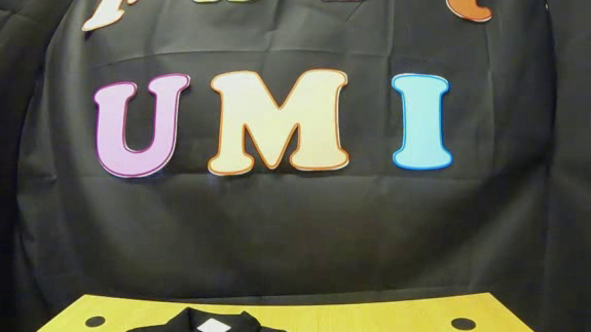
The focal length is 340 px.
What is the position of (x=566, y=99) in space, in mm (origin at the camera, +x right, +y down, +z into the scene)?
(767, -294, 772)

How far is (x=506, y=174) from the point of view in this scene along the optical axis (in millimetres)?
825

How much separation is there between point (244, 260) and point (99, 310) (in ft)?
1.361

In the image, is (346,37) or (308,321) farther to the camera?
(346,37)

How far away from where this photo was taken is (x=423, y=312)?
1.943 ft

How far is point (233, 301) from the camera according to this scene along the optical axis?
82.3 centimetres

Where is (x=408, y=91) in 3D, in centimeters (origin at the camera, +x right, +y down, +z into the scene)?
(28.1, -23.3, 84.7)

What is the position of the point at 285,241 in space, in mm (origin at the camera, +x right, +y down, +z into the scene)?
(-27, 206, 824)

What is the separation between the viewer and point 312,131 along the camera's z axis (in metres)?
0.839

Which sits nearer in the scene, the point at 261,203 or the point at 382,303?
the point at 382,303

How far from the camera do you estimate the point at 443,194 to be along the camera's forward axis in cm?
82.2

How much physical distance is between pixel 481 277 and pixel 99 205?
44.52 inches

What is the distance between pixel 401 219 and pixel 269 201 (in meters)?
0.336

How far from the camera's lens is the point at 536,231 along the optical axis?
0.825 m

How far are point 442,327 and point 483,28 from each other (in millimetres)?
962

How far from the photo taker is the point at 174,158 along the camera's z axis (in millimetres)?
838

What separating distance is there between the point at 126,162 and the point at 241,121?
1.089 feet

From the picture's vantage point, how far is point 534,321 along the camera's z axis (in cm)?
80.4

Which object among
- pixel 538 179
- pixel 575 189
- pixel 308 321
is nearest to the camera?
pixel 308 321

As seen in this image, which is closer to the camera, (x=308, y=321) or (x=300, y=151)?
(x=308, y=321)

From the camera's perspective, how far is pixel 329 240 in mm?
824

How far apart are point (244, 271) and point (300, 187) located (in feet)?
0.921

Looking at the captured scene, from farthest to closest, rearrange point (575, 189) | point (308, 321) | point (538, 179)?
point (538, 179), point (575, 189), point (308, 321)
